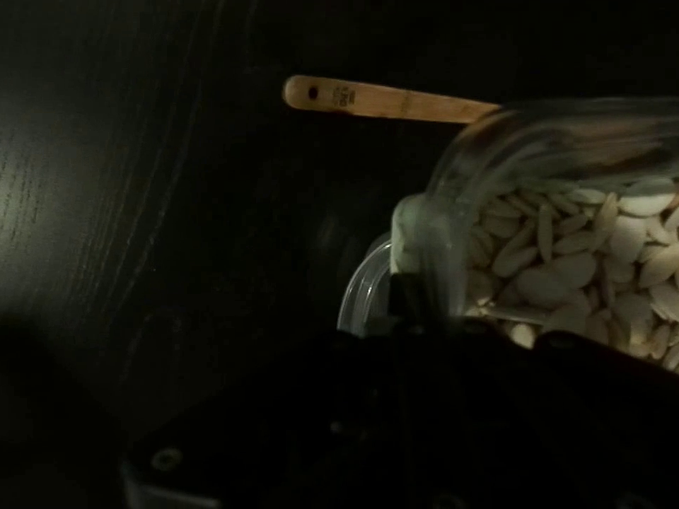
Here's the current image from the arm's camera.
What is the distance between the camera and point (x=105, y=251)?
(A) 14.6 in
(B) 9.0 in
A
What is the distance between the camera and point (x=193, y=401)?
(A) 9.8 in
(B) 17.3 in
B
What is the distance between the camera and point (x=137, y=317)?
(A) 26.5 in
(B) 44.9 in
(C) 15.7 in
C
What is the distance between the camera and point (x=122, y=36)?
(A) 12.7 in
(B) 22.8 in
A
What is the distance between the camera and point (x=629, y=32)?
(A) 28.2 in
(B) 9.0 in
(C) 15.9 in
C
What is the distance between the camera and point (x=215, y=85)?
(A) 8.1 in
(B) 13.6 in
B
